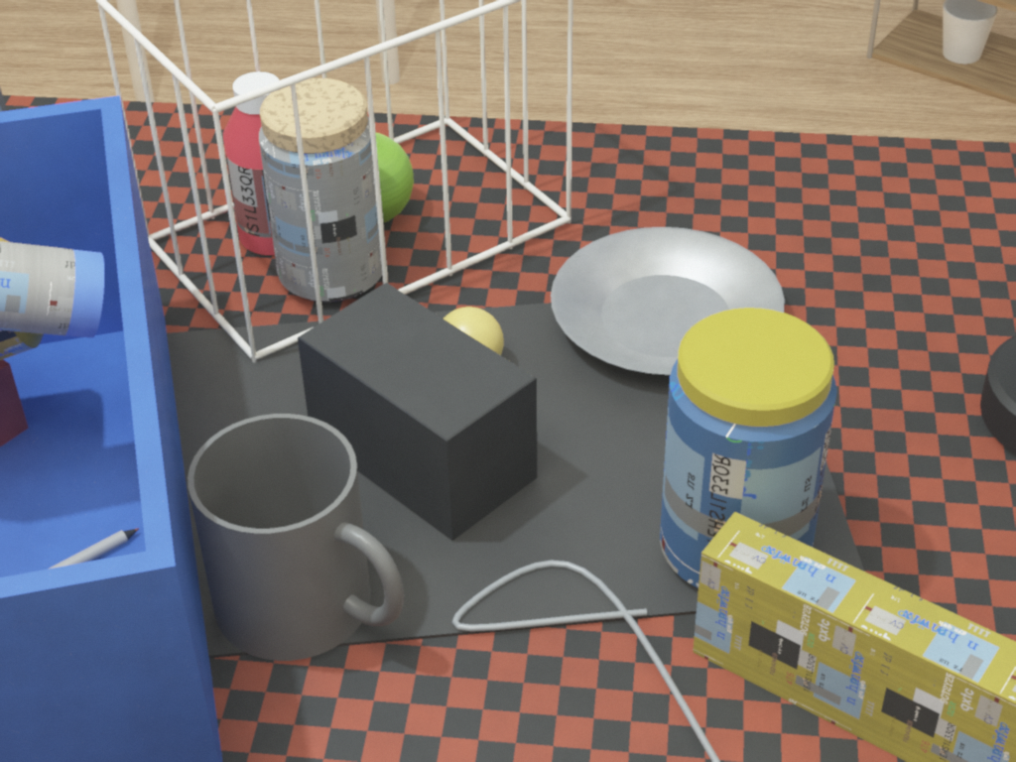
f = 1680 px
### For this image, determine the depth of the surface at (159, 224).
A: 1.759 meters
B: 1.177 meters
B

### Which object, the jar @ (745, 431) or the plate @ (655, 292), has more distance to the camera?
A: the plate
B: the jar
A

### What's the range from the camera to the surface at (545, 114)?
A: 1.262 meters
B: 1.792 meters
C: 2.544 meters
C

